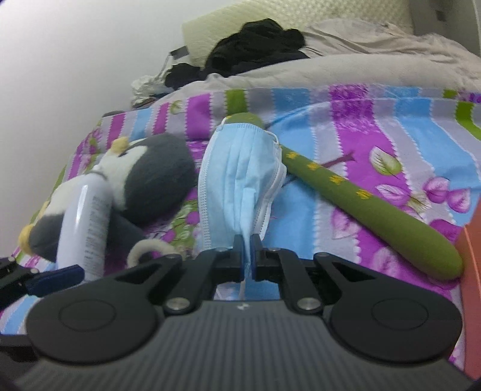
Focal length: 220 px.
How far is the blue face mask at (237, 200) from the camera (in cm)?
19.4
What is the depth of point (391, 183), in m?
0.227
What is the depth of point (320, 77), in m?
0.413
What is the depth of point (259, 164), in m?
0.200
